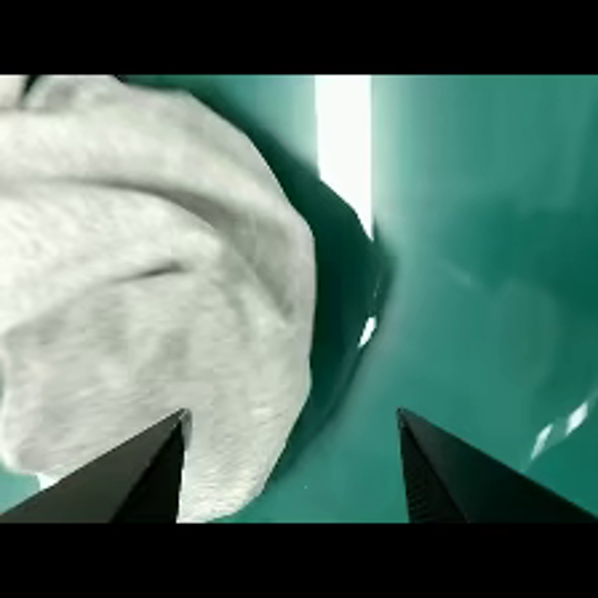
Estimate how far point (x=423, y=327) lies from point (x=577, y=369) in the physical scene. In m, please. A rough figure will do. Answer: Around 0.05m.
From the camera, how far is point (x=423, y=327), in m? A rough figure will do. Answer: Approximately 0.23m.
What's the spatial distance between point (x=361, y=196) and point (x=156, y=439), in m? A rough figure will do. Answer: Roughly 0.12m in a straight line.
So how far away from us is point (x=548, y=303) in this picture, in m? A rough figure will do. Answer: About 0.20m from the camera.
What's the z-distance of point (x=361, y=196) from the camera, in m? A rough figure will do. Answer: Looks like 0.22m.
